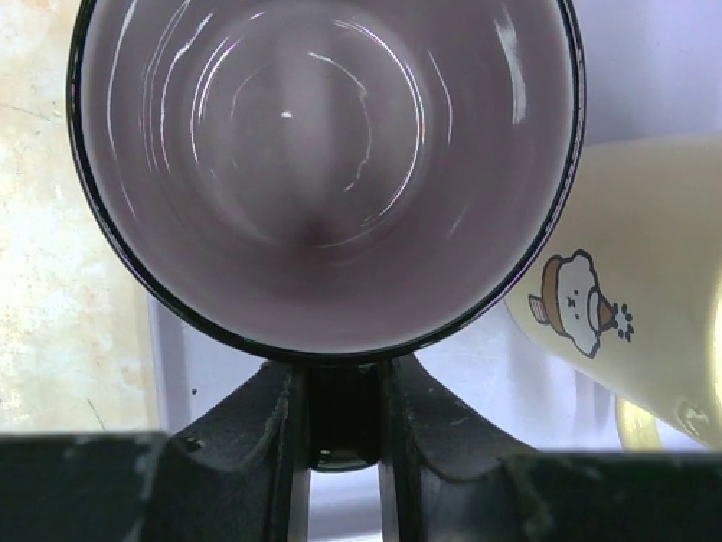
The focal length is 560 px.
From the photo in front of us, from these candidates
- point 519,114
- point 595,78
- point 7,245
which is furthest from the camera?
point 595,78

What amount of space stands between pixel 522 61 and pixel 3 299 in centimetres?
16.3

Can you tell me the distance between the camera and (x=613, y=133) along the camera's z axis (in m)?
0.199

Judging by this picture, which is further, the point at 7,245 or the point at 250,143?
the point at 7,245

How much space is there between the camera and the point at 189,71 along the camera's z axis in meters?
0.111

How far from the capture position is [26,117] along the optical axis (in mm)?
164

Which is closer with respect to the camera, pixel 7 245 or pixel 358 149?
pixel 358 149

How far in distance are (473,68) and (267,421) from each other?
0.079 metres

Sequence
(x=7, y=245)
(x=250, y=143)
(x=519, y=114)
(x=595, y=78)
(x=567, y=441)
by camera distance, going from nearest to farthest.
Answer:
(x=519, y=114), (x=250, y=143), (x=7, y=245), (x=595, y=78), (x=567, y=441)

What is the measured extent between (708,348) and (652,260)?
2.2 cm

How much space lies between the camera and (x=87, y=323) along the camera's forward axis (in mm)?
177

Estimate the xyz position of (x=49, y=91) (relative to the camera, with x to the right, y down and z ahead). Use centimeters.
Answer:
(-9.3, -5.4, 16.4)

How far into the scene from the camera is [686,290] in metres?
0.113

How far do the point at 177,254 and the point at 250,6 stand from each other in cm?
5.3

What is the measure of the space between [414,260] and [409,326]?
2.4cm

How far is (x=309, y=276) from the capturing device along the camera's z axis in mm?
124

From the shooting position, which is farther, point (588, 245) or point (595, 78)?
point (595, 78)

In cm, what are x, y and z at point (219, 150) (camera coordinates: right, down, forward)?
(-3.2, -2.7, 12.4)

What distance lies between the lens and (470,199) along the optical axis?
11.7cm

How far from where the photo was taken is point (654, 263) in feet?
0.399

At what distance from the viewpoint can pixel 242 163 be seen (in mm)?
128

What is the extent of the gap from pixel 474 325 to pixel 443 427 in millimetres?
123

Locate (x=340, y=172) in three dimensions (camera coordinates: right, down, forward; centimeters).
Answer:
(-0.5, -2.4, 13.5)
